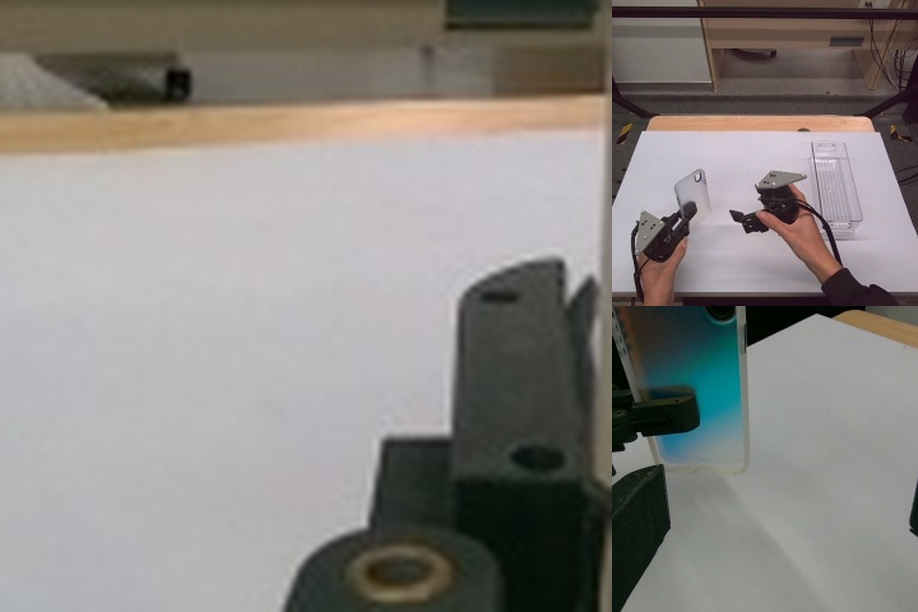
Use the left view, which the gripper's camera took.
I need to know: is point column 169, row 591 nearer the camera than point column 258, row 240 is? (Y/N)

Y.

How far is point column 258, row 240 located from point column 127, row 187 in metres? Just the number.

0.056

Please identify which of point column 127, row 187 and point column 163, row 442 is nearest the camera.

point column 163, row 442

